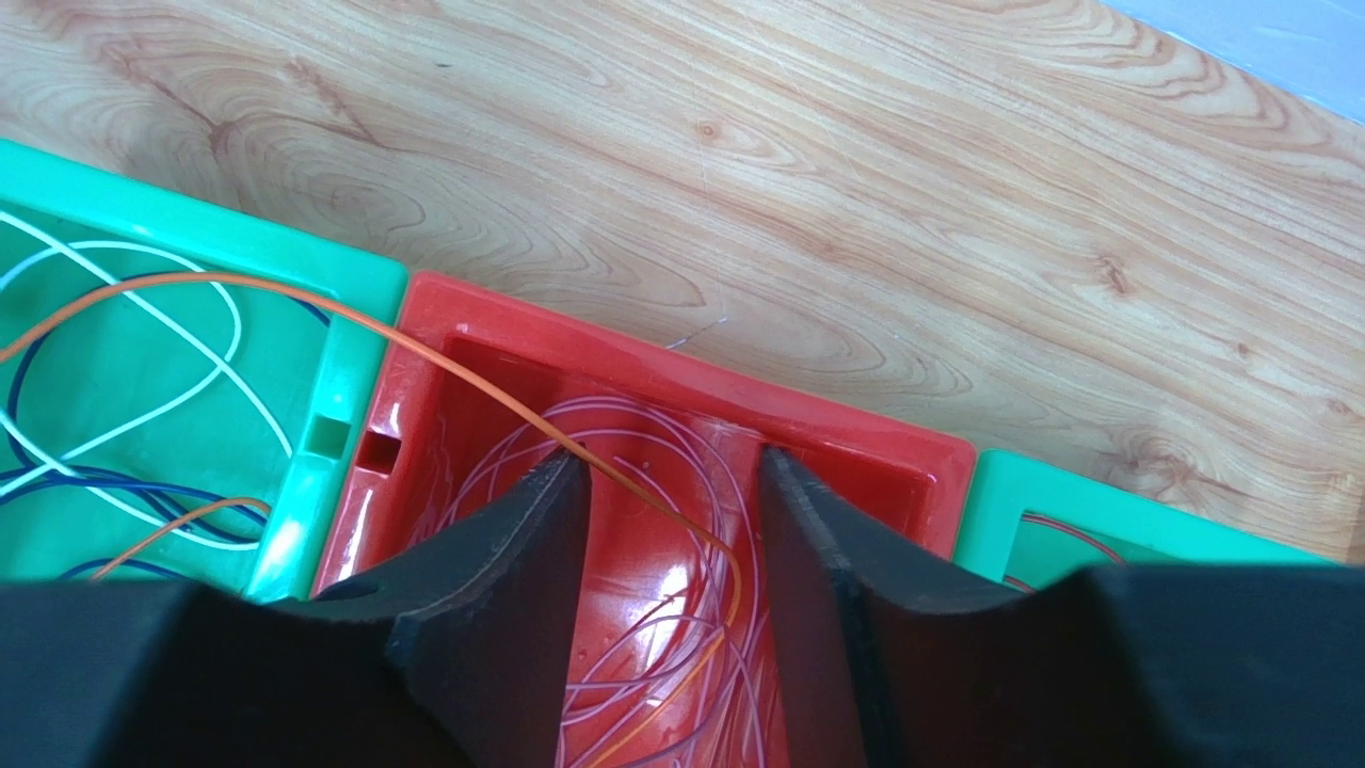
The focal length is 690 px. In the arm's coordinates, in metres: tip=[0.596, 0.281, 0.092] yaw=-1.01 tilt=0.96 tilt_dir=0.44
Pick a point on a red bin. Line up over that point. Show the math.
Red bin: at (674, 361)
Going straight down, the gripper lands at: (640, 452)
Offset right in the picture ≈ -0.002 m
Offset up in the picture ≈ 0.020 m
Picture right, in the arm's axes = (cos(yaw), sin(yaw)) = (cos(-1.01), sin(-1.01)) = (0.532, -0.847)
Picture up, in the arm's axes = (-sin(yaw), cos(yaw)) = (0.847, 0.532)
Move = offset right · picture right + offset up · picture up = -0.002 · (0.532, -0.847) + 0.020 · (0.847, 0.532) = (0.016, 0.012) m
New position = tip + move = (0.596, 0.281) + (0.016, 0.012) = (0.612, 0.293) m
Distance to move = √(0.016² + 0.012²) = 0.02000 m
Lined up before the move (within 0.02 m)? 0.02000 ≥ 0.02, so no
